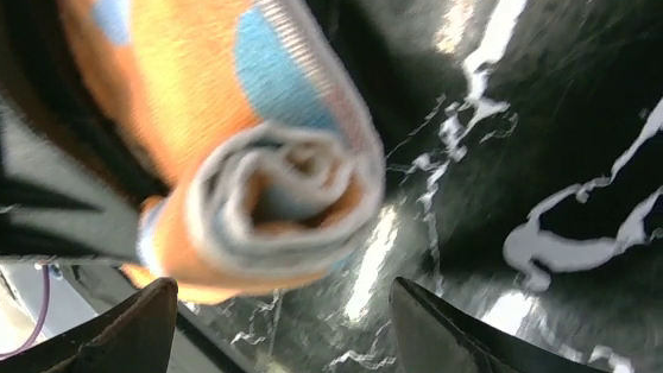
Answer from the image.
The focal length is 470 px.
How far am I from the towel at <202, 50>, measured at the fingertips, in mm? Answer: 77 millimeters from the fingertips.
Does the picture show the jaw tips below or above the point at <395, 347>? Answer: In the picture, the jaw tips are above the point at <395, 347>.
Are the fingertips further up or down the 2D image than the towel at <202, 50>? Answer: In the 2D image, the fingertips appear further down.
